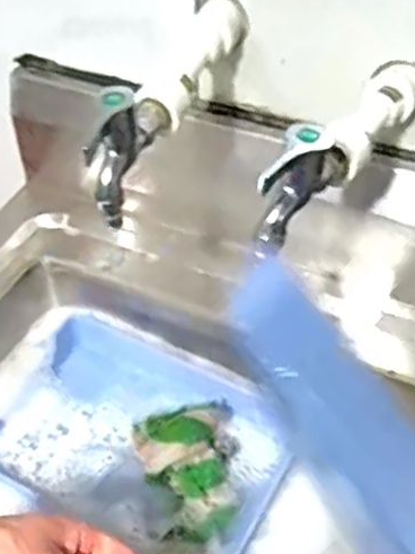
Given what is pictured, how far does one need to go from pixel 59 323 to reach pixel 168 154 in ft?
0.722

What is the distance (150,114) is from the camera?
583mm

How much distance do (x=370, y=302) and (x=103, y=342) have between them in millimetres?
287

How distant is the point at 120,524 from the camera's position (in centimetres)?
66.9

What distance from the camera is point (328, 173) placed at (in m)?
0.553

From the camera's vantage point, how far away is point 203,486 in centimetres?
68.6

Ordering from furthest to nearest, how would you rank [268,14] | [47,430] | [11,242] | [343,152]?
[11,242]
[47,430]
[268,14]
[343,152]

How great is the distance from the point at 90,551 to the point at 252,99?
17.11 inches

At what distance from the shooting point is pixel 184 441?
68.7 cm

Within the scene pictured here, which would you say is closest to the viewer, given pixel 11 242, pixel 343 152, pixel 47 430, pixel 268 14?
pixel 343 152

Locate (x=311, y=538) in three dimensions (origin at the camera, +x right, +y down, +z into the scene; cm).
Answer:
(9.4, 23.5, 65.7)

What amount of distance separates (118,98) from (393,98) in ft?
0.733

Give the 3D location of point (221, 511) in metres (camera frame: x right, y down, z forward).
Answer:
(0.014, 0.220, 0.682)

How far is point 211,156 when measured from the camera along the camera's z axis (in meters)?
0.773

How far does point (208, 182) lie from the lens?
782mm

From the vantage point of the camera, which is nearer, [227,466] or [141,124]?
[141,124]

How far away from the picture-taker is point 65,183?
0.839 m

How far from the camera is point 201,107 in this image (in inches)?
29.11

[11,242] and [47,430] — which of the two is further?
[11,242]

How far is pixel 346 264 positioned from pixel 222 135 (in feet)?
0.581

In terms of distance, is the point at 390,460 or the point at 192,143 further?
the point at 192,143

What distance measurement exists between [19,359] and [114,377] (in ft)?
0.350

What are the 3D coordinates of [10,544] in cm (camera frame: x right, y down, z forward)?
(-12.8, 17.4, 46.1)
